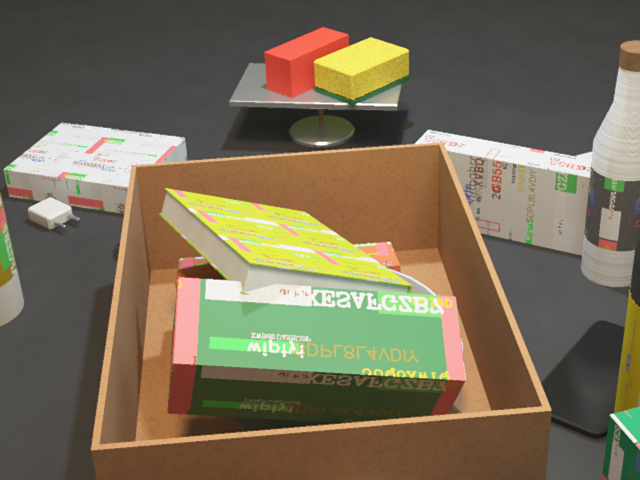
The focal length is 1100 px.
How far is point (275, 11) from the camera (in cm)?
174.8
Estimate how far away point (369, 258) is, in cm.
89.1
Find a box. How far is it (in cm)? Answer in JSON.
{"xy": [521, 190], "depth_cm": 109.5}
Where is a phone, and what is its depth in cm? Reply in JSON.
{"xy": [587, 381], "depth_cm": 91.9}
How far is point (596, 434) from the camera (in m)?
0.866
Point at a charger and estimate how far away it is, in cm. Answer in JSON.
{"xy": [51, 214], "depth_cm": 118.2}
